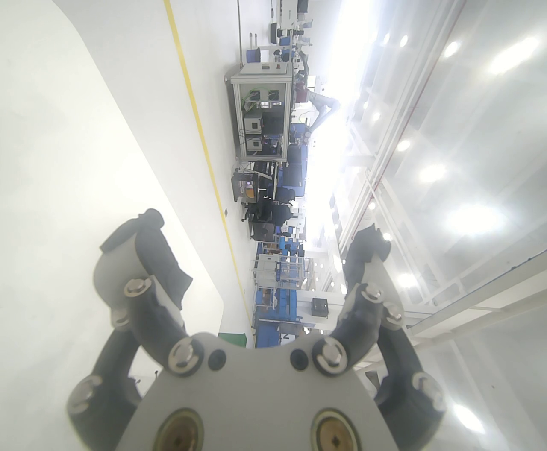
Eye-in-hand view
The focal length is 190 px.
* **the point at (257, 220) depth from viewpoint:** 4.7m
* **Euclidean distance the point at (301, 288) to the point at (295, 23):** 9.3m
* **closer to camera (the point at (42, 238) vs the point at (301, 288)):** The point at (42, 238)
* **est. distance the point at (409, 33) to the point at (460, 305):** 8.6m
* **the point at (409, 33) distance from viewpoint:** 6.4m
